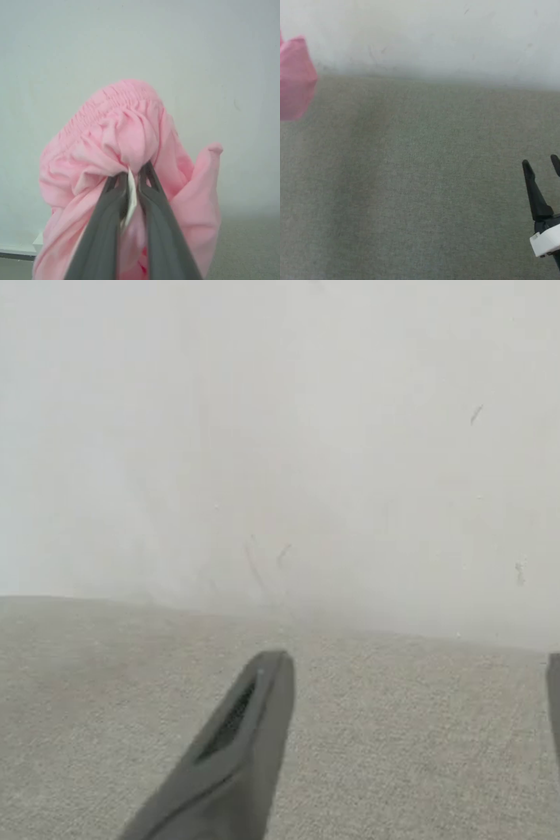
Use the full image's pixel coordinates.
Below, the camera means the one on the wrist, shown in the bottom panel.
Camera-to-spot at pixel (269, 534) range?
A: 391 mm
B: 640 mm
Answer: B
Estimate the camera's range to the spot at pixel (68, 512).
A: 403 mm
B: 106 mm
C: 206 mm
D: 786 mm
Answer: D
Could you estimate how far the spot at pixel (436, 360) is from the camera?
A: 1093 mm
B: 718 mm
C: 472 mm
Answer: C
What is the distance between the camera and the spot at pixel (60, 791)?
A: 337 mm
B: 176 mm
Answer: A
